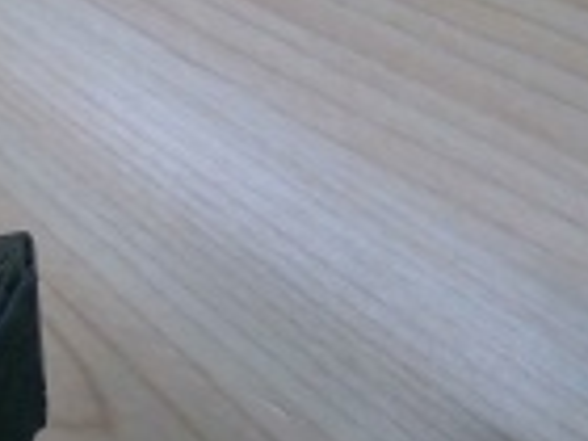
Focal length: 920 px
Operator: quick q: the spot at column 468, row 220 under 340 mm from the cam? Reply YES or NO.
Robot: YES
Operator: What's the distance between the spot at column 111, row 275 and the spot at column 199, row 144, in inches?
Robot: 1.0 in
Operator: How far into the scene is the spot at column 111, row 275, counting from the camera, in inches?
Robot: 5.2 in
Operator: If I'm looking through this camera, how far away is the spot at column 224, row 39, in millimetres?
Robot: 156 mm
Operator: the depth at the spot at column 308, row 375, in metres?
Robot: 0.126 m
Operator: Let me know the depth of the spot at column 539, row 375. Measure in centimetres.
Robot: 12.7 cm
